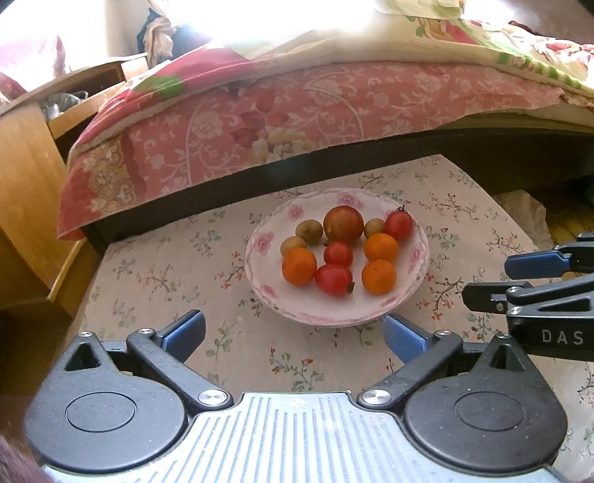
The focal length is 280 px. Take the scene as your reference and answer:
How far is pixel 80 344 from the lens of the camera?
0.229ft

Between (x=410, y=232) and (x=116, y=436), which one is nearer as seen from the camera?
(x=116, y=436)

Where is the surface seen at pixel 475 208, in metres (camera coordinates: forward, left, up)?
(0.310, -0.237, 0.057)

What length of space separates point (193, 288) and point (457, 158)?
1.491 ft

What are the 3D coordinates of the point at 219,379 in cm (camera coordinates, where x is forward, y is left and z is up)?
(22.1, 6.9, -11.4)

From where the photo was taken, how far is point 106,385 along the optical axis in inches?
2.08

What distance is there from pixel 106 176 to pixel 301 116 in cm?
29.5

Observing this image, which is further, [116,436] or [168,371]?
[168,371]

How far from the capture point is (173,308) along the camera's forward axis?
283mm

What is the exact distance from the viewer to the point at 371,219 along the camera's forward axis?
0.287m

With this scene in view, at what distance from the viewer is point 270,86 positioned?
318mm

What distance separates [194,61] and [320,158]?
0.747 feet

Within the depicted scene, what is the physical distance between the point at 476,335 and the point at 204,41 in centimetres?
277.4

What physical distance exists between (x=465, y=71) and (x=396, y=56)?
0.128 meters

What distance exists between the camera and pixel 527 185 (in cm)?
46.7

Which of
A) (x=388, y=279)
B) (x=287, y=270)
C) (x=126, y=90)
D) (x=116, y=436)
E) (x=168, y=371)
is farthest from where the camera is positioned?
(x=126, y=90)

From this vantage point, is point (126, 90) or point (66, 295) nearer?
point (126, 90)

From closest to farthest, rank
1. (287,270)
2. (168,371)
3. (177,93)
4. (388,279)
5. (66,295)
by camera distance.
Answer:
(168,371) < (388,279) < (287,270) < (177,93) < (66,295)

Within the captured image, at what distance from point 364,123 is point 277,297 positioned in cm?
26.5

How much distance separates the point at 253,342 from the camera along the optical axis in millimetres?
245

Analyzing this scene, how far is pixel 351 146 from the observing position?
0.367m

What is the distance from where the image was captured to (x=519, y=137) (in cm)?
38.5

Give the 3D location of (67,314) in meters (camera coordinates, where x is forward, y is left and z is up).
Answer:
(0.605, 0.686, -0.190)
